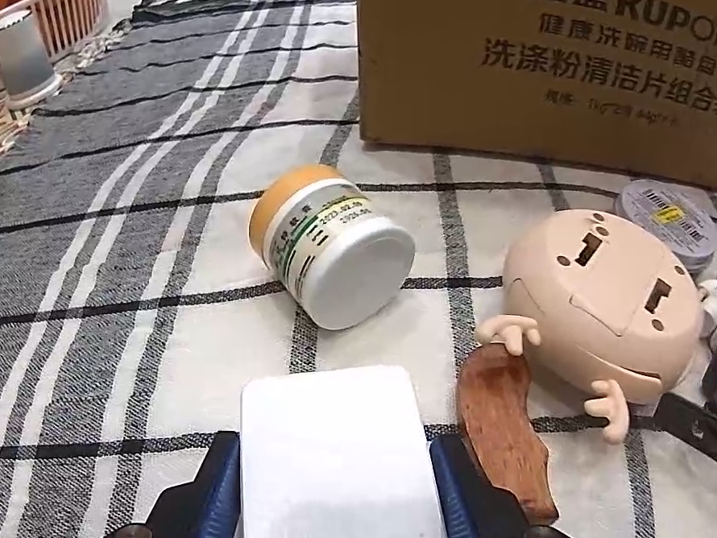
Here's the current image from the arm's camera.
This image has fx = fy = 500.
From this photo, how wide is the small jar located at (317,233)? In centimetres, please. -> 3.5 cm.
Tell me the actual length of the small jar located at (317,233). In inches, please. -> 2.1 in.
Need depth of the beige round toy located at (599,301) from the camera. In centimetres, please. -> 12.0 cm.
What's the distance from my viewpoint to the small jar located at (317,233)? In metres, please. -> 0.137 m.
